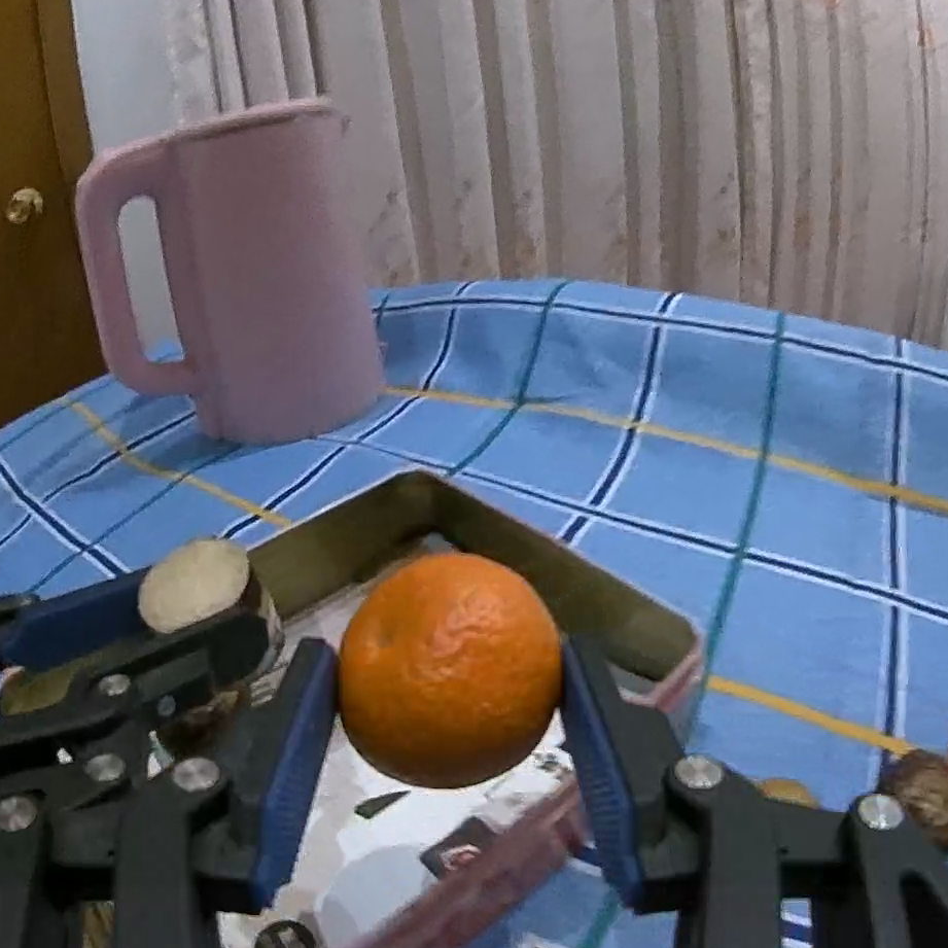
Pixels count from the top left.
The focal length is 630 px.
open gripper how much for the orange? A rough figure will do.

0.04 m

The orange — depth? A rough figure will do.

0.10 m

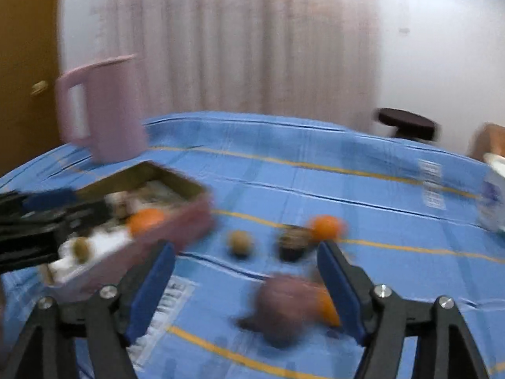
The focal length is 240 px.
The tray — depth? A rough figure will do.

0.22 m

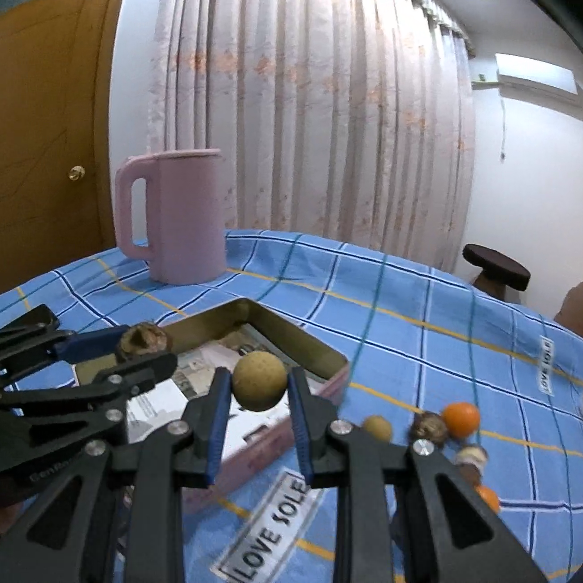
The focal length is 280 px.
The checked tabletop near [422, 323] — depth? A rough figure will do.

0.33 m

